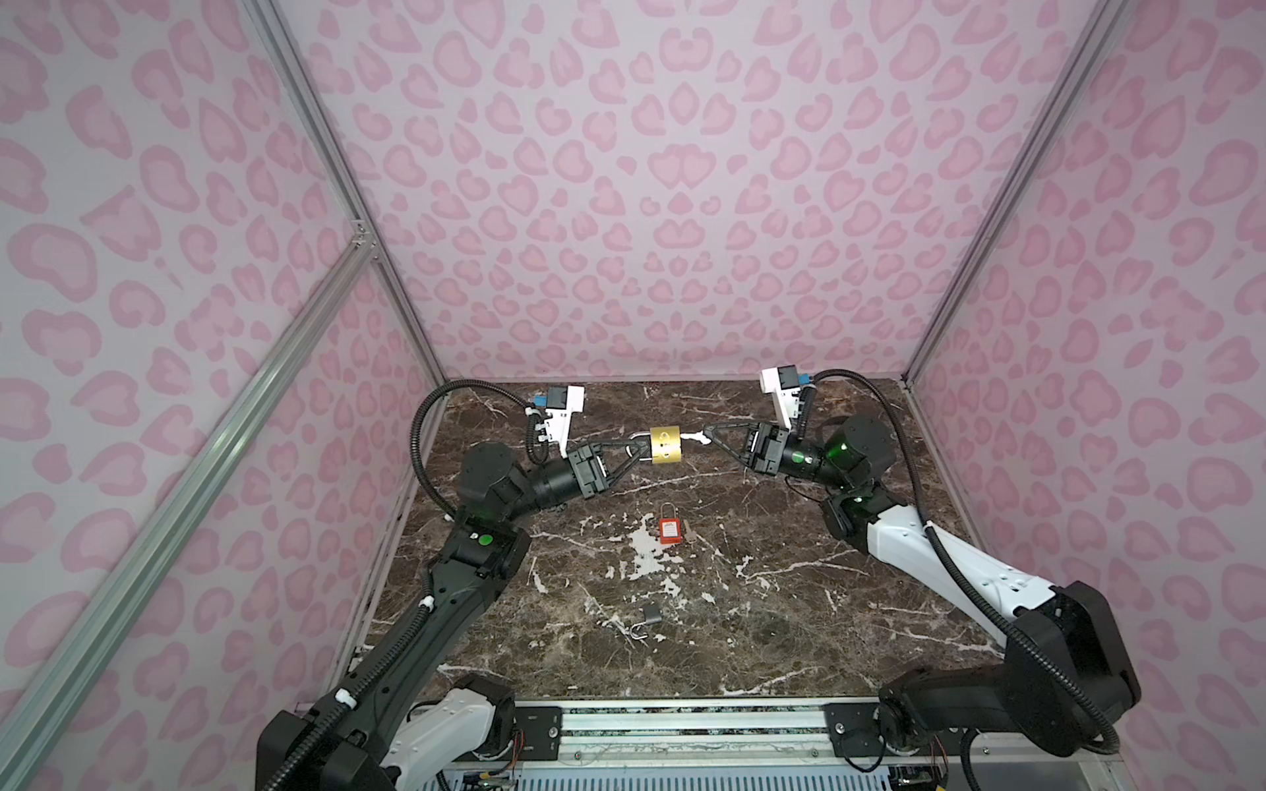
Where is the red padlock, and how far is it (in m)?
(672, 530), 0.949 m
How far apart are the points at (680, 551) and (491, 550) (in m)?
0.467
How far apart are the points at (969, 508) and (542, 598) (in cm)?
89.5
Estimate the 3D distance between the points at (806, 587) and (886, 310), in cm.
65.1
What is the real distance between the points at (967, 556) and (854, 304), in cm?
73.2
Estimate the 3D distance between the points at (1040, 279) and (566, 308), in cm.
90.7
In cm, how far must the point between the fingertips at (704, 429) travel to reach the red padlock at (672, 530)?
33.8
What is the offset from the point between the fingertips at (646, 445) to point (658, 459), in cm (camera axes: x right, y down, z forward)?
1.5, 1.8, -0.2
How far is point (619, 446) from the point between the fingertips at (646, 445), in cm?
3.8
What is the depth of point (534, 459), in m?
0.590
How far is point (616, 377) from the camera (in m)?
1.261
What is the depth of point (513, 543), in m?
0.563
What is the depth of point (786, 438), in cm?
61.9
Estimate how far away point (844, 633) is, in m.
0.843
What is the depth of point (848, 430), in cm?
58.5
